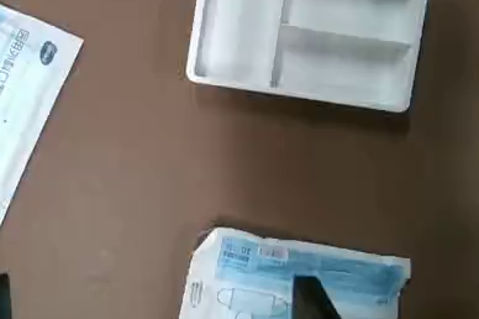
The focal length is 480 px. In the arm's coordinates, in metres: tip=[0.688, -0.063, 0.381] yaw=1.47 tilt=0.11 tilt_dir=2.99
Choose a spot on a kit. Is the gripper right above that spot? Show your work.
Kit: pixel (308, 27)
Going straight down, the gripper lands at: (176, 165)
Offset right in the picture: about 0.145 m
Offset up in the picture: about 0.149 m
Picture right, in the arm's axes = (cos(yaw), sin(yaw)) = (cos(1.47), sin(1.47)) = (0.101, 0.995)
Picture up, in the arm's axes = (-sin(yaw), cos(yaw)) = (-0.995, 0.101)
Move = offset right * picture right + offset up * picture up = 0.145 * (0.101, 0.995) + 0.149 * (-0.995, 0.101) = (-0.134, 0.159) m
Target = tip + move = (0.688, -0.063) + (-0.134, 0.159) = (0.554, 0.096) m
Distance to move = sqrt((-0.134)^2 + 0.159^2) = 0.208 m
Lined up (within 0.02 m)? 0.208 >= 0.02, so no
